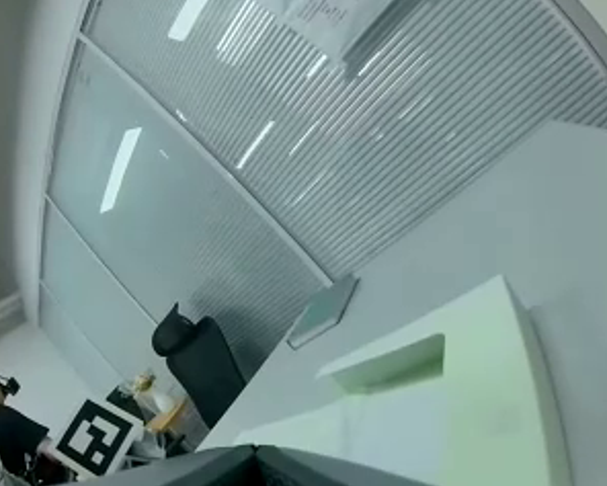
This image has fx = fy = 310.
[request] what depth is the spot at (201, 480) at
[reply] 0.069 m
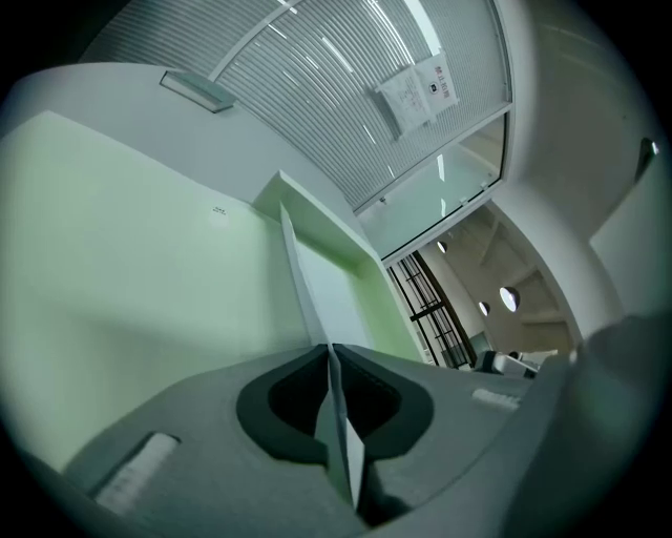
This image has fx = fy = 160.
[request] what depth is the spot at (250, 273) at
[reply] 0.138 m
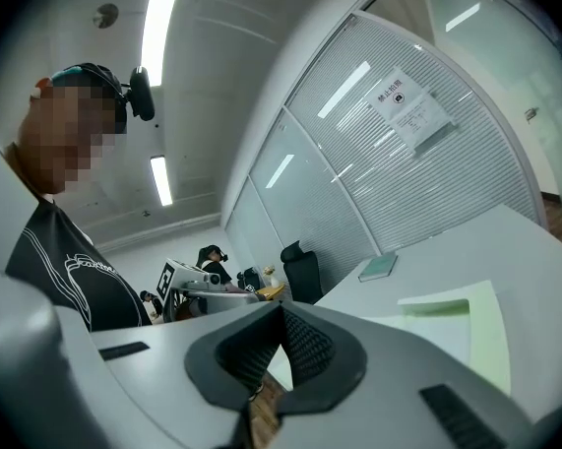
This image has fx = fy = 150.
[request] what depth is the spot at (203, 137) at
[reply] 2.498 m
